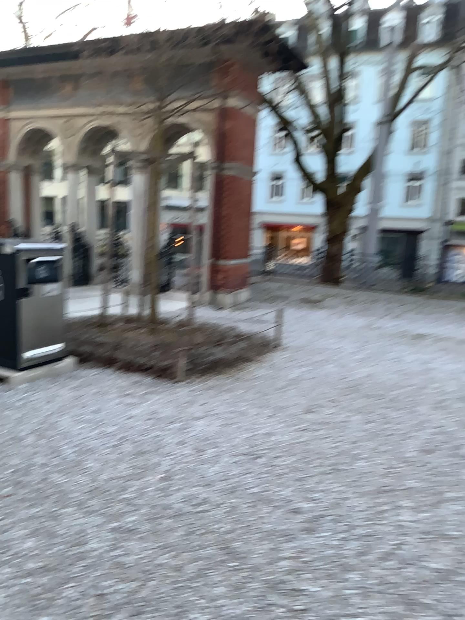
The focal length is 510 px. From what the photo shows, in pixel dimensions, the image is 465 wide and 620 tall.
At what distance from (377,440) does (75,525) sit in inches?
93.2

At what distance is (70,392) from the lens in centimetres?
478

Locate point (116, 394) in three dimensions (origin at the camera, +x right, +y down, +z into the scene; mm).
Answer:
(-1085, 861, 4828)

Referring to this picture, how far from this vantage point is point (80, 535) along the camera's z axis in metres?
2.58

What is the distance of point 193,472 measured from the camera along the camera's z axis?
332 cm

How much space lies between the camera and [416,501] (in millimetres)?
3096

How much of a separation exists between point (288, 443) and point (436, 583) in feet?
5.36

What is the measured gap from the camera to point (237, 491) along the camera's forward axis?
10.2 ft

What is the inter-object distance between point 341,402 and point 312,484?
68.2 inches

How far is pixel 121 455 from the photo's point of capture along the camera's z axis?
3.51 metres

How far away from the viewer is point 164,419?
168 inches

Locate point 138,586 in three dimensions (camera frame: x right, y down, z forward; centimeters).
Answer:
(-41, 124, 225)

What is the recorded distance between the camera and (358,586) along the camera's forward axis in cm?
230

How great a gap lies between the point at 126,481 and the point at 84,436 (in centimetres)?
80

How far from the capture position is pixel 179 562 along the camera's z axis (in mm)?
2420

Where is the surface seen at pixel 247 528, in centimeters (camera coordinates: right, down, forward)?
(8, 119, 271)
